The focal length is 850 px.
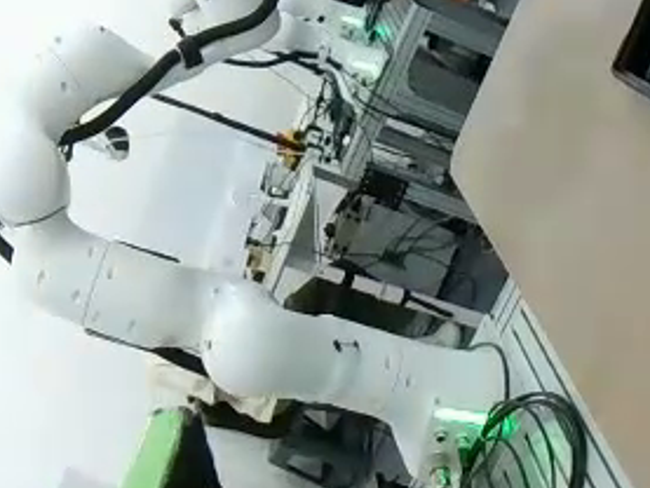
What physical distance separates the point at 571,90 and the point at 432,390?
428mm

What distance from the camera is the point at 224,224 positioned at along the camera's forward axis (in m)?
2.785

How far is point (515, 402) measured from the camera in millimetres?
1000

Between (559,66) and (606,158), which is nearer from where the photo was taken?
(606,158)

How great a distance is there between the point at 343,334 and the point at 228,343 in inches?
5.76

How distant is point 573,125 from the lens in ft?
2.623

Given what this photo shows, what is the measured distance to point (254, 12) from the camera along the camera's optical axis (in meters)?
1.084

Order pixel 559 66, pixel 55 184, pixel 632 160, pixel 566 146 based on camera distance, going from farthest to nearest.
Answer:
pixel 55 184, pixel 559 66, pixel 566 146, pixel 632 160

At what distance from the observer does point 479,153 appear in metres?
1.039

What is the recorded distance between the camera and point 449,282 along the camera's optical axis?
371.1 centimetres

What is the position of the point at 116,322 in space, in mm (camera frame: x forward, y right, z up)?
(1035, -261, -98)

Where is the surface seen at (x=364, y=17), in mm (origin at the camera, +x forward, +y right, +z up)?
(3137, 138, 853)

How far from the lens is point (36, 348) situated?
392.4cm

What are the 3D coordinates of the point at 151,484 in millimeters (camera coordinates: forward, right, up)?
(116, -25, -34)

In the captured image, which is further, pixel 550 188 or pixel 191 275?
pixel 191 275

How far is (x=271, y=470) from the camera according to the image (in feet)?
13.015

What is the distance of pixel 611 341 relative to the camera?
2.021 ft

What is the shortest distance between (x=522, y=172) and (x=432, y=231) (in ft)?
9.004

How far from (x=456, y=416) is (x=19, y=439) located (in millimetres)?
2873

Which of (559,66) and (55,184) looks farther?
(55,184)

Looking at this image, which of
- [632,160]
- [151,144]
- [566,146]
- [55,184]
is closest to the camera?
[632,160]

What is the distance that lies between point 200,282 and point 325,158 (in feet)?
6.212

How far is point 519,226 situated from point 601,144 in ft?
0.498
